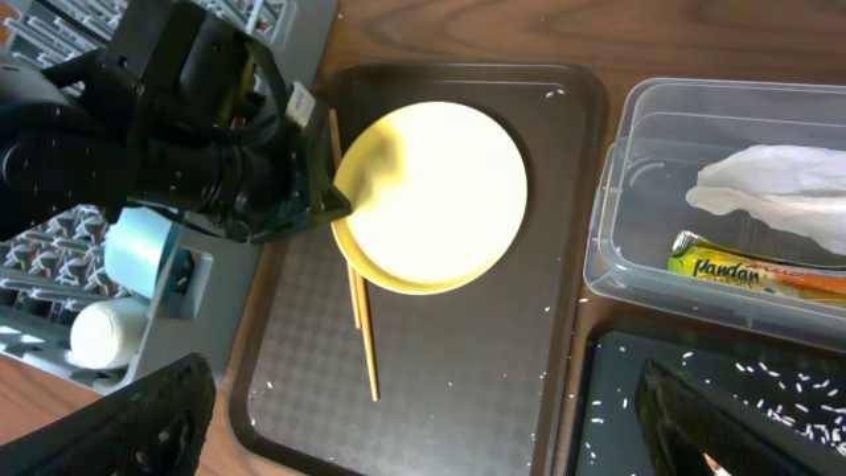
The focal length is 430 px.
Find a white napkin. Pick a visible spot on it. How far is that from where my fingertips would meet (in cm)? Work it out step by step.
Where the fingertips would meet: pixel (418, 393), depth ≈ 9.5 cm
White napkin: pixel (780, 183), depth ≈ 29.7 cm
Forward = object depth - fingertip depth = 29.7 - 9.5 = 20.2 cm
Right of the fingertips ≈ 25.3 cm
Down from the fingertips ≈ -7.2 cm
Distance = √(forward² + right² + down²) = √(20.2² + 25.3² + (-7.2)²) = 33.2 cm
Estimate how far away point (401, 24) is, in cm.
48.2
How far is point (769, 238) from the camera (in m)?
0.314
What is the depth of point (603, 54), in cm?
40.0
